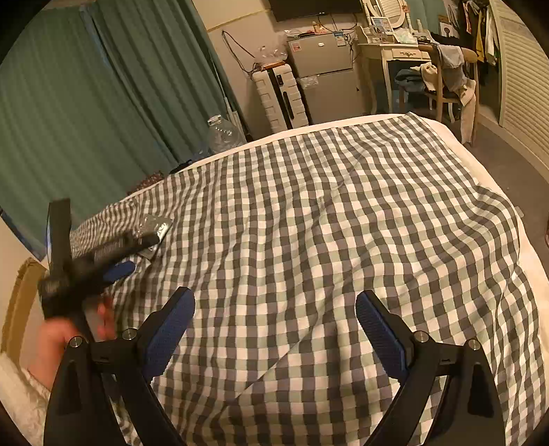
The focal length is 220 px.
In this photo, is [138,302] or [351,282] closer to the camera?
[351,282]

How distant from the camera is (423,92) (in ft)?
2.802

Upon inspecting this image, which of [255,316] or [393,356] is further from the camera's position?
[255,316]

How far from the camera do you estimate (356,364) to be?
0.121m

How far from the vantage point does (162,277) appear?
0.800ft

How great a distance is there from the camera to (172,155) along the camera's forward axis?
1969 millimetres

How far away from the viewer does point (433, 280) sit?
5.13 inches

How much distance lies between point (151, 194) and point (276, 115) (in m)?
1.269

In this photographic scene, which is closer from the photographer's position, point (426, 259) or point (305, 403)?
point (305, 403)

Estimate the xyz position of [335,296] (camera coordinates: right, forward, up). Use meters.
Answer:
(0.048, 0.156, -0.057)

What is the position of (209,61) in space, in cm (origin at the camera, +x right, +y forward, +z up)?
(-55.2, 139.6, 138.0)

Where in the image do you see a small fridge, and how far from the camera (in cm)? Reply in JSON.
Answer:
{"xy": [324, 76], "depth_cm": 119.2}

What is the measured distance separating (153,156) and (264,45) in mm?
1410

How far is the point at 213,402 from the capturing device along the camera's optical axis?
0.131m

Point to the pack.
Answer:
(154, 228)

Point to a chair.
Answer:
(439, 86)

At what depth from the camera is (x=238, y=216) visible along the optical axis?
10.17 inches

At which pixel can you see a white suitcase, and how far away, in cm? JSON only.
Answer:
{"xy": [279, 96], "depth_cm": 128.8}

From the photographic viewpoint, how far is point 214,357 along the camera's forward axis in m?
0.161

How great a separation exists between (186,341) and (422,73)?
151.0 cm

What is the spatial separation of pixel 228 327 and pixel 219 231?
11.9 centimetres
